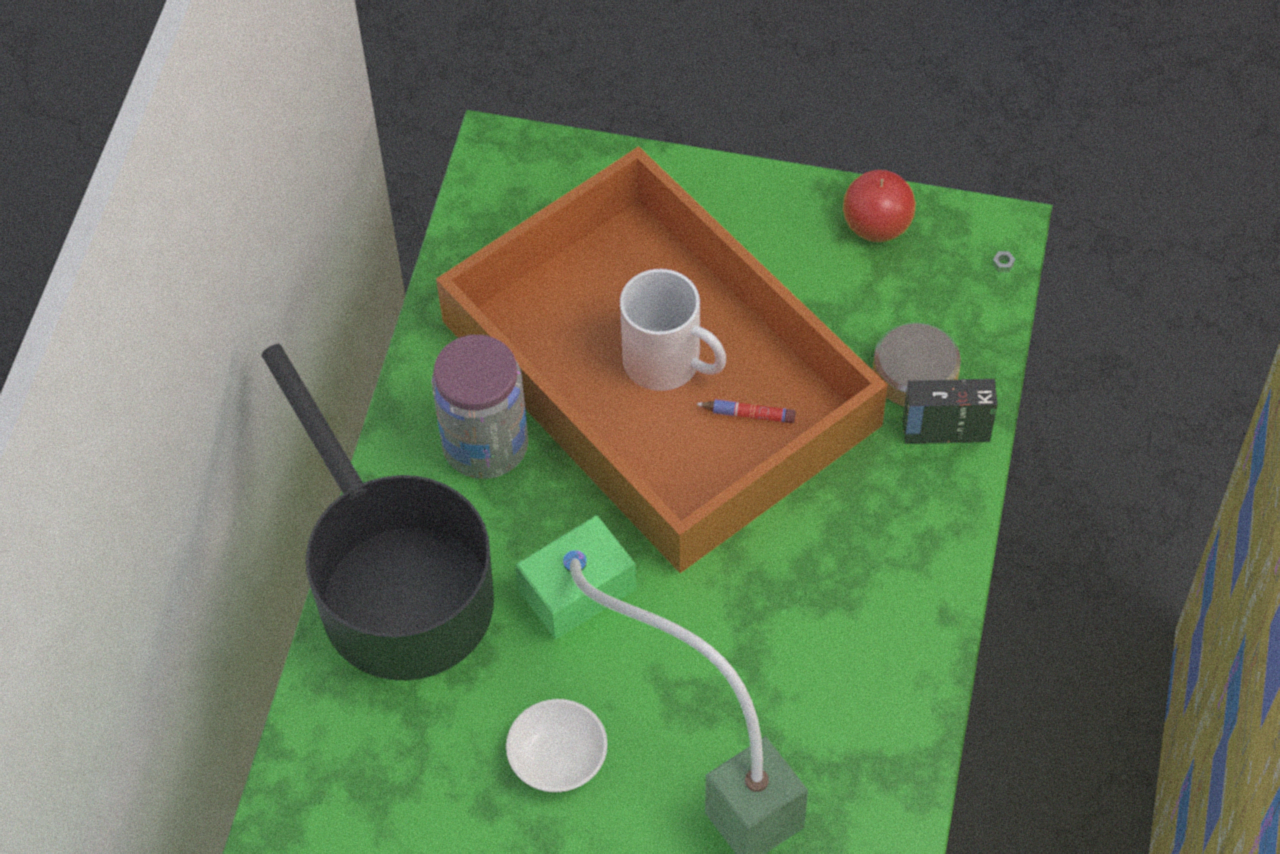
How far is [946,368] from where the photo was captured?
2.437 meters

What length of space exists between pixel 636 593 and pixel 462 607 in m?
0.193

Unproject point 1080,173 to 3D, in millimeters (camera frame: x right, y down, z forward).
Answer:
(661, -381, 3706)

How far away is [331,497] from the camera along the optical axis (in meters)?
2.841

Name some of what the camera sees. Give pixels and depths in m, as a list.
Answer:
- nut [1005, 257]: 2.543 m
- bowl [556, 745]: 2.264 m

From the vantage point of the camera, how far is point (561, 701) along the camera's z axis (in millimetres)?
2266

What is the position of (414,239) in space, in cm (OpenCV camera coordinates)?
(-33.5, -27.8, 366.3)

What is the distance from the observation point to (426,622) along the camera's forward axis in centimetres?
233.4

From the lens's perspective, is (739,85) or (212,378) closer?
(212,378)

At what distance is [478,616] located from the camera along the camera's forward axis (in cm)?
228.4

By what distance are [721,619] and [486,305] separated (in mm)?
431

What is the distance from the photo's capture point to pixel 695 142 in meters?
3.750

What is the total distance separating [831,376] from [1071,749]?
0.969m

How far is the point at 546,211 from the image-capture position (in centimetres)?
249.8

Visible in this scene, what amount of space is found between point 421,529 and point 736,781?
1.419 ft

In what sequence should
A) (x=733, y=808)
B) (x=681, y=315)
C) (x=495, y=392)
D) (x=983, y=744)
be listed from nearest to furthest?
(x=733, y=808) < (x=495, y=392) < (x=681, y=315) < (x=983, y=744)

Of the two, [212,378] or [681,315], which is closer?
[212,378]

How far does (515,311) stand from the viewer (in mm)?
2522
